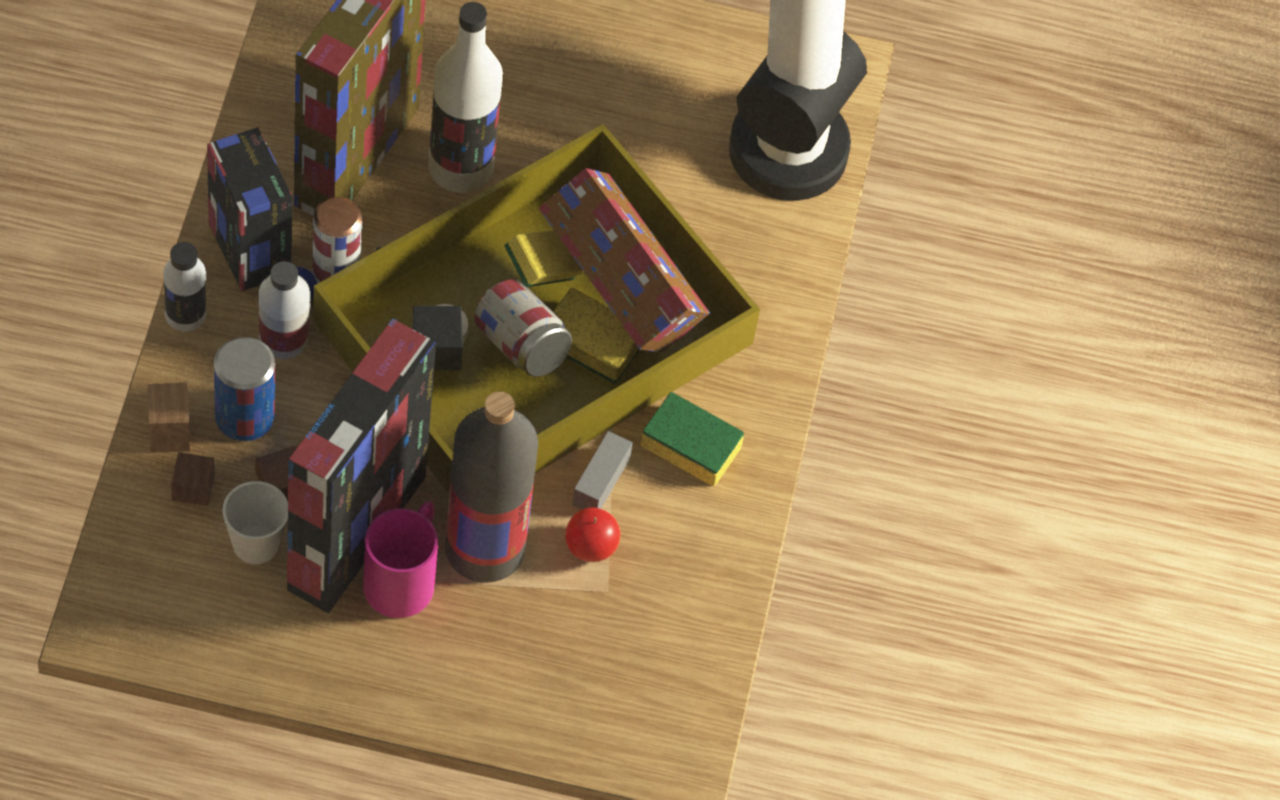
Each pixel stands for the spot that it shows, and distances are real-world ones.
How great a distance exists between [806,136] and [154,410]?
0.801 metres

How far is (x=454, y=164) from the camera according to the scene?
4.481 metres

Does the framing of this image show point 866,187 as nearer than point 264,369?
No

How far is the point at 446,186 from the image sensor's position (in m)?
4.525

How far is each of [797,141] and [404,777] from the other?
117.3cm

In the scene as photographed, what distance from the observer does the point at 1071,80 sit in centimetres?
584.0

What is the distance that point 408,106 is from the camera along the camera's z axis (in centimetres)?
453.9

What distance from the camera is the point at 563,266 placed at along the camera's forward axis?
4.410 meters

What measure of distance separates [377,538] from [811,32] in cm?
73.9

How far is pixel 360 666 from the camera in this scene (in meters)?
4.211

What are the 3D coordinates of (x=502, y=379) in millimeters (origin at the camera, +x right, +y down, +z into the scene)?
(-155, -23, 4403)

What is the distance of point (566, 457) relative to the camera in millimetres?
4362

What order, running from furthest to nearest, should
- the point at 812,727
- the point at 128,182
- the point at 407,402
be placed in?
the point at 128,182
the point at 812,727
the point at 407,402

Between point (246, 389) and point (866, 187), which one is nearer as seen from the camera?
point (246, 389)

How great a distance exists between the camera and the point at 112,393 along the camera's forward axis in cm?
543.1

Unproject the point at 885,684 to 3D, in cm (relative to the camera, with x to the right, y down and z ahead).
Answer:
(33.3, 38.5, 530.2)

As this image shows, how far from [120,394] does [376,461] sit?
55.17 inches
